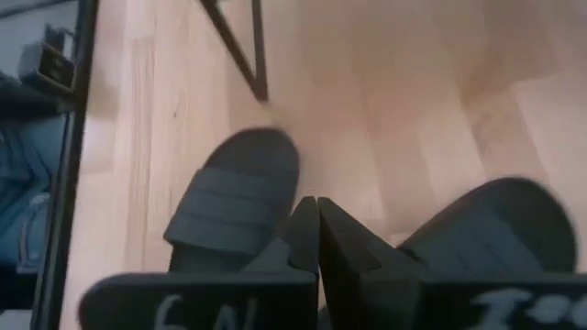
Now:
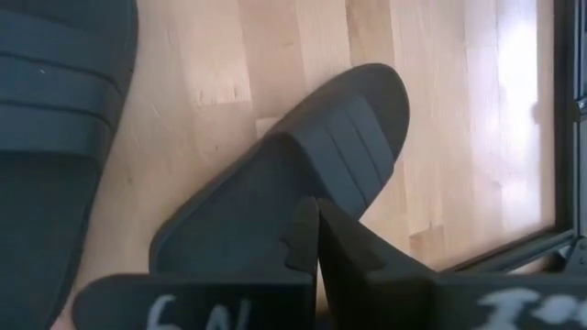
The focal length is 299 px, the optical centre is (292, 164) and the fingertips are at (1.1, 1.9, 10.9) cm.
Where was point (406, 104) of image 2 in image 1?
[567, 221]
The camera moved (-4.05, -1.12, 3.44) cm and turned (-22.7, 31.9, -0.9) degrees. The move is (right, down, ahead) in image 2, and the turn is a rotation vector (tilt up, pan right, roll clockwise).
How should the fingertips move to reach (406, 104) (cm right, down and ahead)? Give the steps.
Match in image 1: (567, 221)
Lens distortion: small
Without the rotation = (567, 221) rotated by (22.7, -31.9, 0.9) degrees = (348, 101)
Disparity in x = 348 - 406 = -58 px
Pixels from centre = 348 - 292 = 56 px
Depth = (focal length * move right - pixels from centre * move ahead) / disparity = (299 * (-4.05) - 56 * 3.44) / (-58) = (-1210.95 - 192.64) / (-58) = -1403.59 / (-58) = 24.2 cm
Right of the camera = (x - centre x) * depth / focal length = (406 - 292) * 24.2 / 299 = 9.2 cm
Down from the camera = (y - centre y) * depth / focal length = (104 - 164) * 24.2 / 299 = -4.9 cm
Offset = (right, down, depth) - fingertips = (9.2, -4.9, 24.2) - (1.1, 1.9, 10.9) = (8.1, -6.8, 13.3) cm
Between the fingers? no
